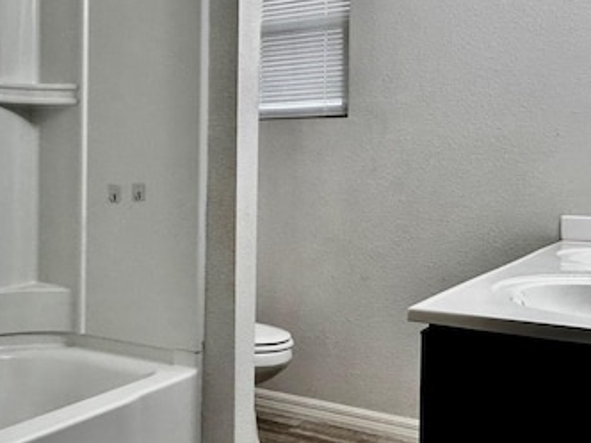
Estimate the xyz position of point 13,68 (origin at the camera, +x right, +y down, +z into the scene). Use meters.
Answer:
(-1.00, -0.54, 2.39)

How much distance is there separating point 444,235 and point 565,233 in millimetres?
447

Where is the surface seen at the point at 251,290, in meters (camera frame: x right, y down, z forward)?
(-0.14, 0.22, 2.22)

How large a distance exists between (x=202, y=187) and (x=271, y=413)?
1.35 metres

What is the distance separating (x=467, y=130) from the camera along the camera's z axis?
106 inches

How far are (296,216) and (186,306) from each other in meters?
0.96

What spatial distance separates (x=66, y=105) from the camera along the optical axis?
7.87 feet

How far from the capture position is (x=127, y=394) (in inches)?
75.7

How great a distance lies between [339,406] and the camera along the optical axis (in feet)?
9.74

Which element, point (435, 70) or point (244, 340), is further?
point (435, 70)

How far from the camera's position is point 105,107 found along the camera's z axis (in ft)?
7.61

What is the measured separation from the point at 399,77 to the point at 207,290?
122 cm

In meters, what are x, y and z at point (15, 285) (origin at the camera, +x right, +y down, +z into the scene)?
(-1.00, 0.23, 2.43)

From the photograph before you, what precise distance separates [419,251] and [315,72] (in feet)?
2.91

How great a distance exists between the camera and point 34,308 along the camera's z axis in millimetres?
2422

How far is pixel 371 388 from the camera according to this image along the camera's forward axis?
291cm

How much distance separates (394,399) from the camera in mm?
2868

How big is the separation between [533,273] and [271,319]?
167 cm

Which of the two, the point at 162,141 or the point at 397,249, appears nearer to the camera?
the point at 162,141

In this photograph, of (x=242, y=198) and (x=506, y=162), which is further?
(x=506, y=162)

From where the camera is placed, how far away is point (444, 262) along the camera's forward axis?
276cm
